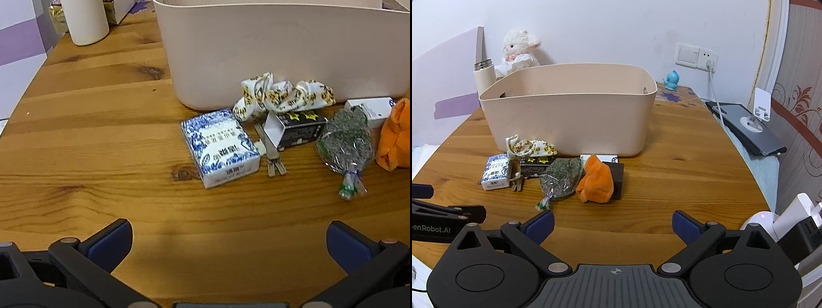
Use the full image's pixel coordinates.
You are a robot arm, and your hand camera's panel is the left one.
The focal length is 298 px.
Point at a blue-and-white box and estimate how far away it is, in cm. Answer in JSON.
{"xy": [220, 150], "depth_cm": 23.5}
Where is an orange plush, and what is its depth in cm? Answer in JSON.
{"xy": [403, 136], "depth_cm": 22.6}
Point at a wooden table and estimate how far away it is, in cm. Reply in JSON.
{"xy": [90, 138], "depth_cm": 27.8}
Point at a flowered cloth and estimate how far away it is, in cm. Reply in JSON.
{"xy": [281, 96], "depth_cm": 22.7}
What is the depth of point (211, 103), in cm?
27.9
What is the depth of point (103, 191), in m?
0.236
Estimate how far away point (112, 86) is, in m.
0.334
